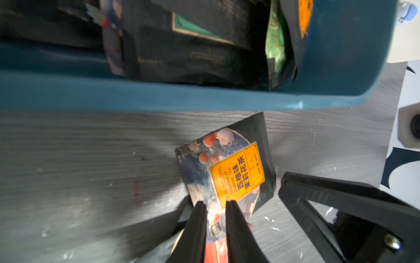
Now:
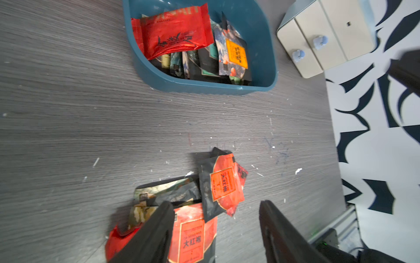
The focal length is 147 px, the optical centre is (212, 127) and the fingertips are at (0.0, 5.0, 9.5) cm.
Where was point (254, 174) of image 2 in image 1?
[267, 230]
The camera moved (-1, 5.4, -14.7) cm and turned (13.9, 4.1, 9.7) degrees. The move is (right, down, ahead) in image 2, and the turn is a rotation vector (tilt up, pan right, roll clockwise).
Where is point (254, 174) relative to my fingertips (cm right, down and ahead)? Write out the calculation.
In image 1: (267, 230)
Lens distortion: small
Corrected for the turn = (267, 230) rotated by (-13.9, -4.1, -9.7) degrees = (289, 277)
Parallax in y = 277 - 174 = 103 px
Pixels from centre = 277 - 127 = 150 px
Depth = (focal length × move down - pixels from centre × move ahead) / parallax = (147 × 5.4 - 150 × (-14.7)) / 103 = (793.8 - (-2205)) / 103 = 2998.8 / 103 = 29.1 cm
Right of the camera ≈ 8.3 cm
Down from the camera ≈ 8.5 cm
Offset = (right, down, depth) - fingertips = (8.3, 8.5, 29.1) - (0.0, 5.0, 9.5) = (8.3, 3.5, 19.6) cm
Between the fingers? no
